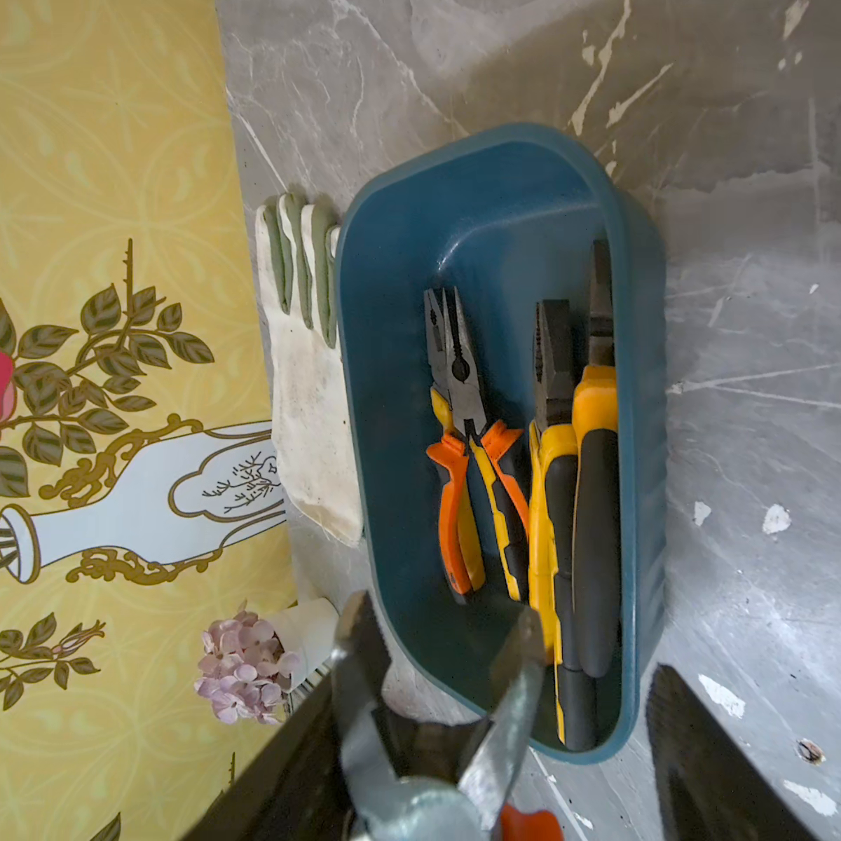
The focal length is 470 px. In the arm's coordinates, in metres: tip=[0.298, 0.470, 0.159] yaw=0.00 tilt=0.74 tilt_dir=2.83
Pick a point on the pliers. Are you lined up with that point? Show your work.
Pliers: at (456, 383)
Spot straight below the gripper: (499, 688)
Offset right in the picture ~ -0.129 m
Offset up in the picture ~ 0.028 m
Picture right, in the arm's axes = (cos(yaw), sin(yaw)) = (cos(0.00), sin(0.00)) = (1.000, 0.000)
Picture up, in the arm's axes = (-sin(yaw), cos(yaw)) = (0.000, 1.000)
Move = offset right * picture right + offset up * picture up = -0.129 * (1.000, 0.000) + 0.028 * (0.000, 1.000) = (-0.129, 0.028) m
Target = tip + move = (0.298, 0.470) + (-0.129, 0.028) = (0.169, 0.498) m
Distance to move = sqrt((-0.129)**2 + 0.028**2) = 0.132 m
Lined up (within 0.02 m)? 0.132 >= 0.02, so no
